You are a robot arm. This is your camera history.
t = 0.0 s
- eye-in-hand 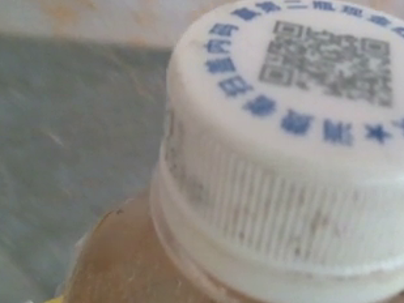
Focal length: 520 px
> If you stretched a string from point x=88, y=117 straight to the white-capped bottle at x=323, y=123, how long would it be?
16.1in
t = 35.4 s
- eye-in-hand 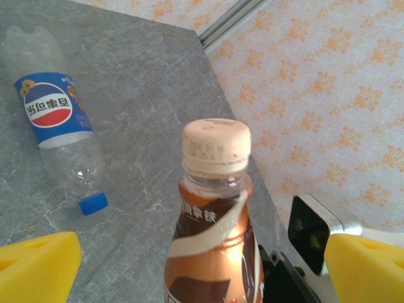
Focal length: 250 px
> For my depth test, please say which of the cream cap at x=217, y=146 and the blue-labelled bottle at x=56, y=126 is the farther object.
the blue-labelled bottle
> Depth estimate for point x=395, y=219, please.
21.4in
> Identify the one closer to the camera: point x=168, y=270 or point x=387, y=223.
point x=168, y=270
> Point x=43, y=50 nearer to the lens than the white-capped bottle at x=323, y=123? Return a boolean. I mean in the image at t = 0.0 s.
false
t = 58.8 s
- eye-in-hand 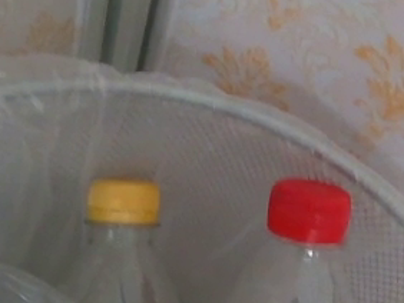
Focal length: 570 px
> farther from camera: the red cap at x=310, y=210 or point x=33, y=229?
point x=33, y=229
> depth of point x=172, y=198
10.2in
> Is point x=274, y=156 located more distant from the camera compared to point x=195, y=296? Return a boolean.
false
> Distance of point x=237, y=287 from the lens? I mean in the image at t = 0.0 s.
2.4in
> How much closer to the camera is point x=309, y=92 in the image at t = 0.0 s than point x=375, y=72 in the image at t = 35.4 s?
17.7in
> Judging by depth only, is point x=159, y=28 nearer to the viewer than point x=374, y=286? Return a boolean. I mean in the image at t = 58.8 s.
false
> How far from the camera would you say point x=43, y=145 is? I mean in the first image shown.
16.9in
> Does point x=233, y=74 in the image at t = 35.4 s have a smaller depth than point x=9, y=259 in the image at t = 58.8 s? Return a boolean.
false
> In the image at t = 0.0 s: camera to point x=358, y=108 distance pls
2.3in
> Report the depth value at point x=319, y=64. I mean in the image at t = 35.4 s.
22.5in
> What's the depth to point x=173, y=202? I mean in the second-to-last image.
16.5in
